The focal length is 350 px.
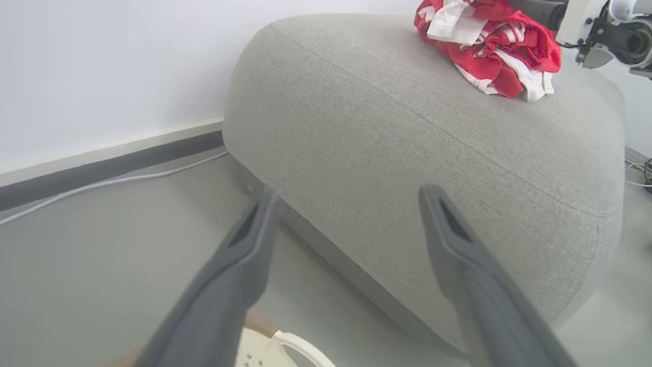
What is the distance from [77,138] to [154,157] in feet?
0.478

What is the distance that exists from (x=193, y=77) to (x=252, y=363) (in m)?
0.542

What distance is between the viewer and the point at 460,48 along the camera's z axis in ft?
1.394

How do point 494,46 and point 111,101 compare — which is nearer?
point 494,46

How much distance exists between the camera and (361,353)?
518 millimetres

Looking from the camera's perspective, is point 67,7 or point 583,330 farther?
point 583,330

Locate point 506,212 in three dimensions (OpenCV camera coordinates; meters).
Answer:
(0.179, 0.029, 0.333)

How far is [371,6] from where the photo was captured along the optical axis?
92.1cm

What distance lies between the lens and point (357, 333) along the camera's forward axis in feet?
1.766

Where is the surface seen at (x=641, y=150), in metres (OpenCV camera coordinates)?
(1.175, -0.121, 1.173)

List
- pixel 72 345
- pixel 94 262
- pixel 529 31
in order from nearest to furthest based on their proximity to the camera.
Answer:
pixel 529 31 < pixel 72 345 < pixel 94 262

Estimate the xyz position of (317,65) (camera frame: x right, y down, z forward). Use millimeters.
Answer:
(-10, -153, 452)

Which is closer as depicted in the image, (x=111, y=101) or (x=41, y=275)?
(x=41, y=275)

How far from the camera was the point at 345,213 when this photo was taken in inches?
17.36

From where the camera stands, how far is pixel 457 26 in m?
0.407

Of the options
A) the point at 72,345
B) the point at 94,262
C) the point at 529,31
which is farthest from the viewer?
the point at 94,262

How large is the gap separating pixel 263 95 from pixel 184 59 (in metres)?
0.259

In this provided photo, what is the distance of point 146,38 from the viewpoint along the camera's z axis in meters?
0.572

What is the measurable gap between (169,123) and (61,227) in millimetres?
260

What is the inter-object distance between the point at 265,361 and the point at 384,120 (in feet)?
0.905

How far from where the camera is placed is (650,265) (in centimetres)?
81.2

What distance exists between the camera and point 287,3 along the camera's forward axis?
2.390ft

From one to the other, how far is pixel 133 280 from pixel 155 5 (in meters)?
0.417
